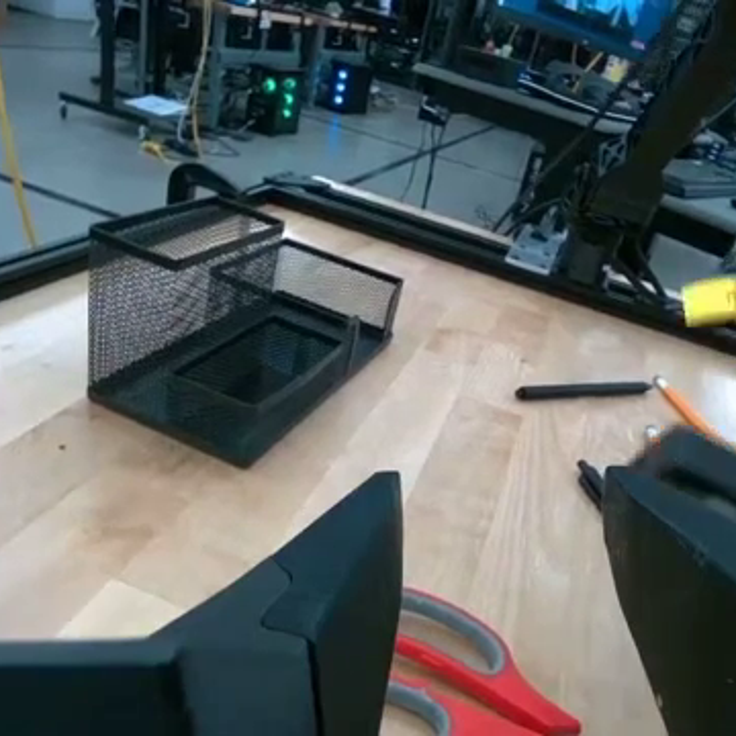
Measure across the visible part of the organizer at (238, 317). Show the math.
Real span ≈ 13.8 cm
Edges: (174, 434), (270, 218)
Span in the image = √((270 - 174)² + (434 - 218)²) = 236 px
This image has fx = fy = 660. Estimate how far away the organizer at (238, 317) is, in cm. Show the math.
Distance from the camera = focal length · real span / span in the image = 660 · 13.8 / 236 = 38.6 cm
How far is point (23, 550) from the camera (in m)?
0.26
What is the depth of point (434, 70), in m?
1.23
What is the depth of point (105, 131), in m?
3.59
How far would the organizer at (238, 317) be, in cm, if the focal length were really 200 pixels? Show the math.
Distance from the camera = focal length · real span / span in the image = 200 · 13.8 / 236 = 11.7 cm
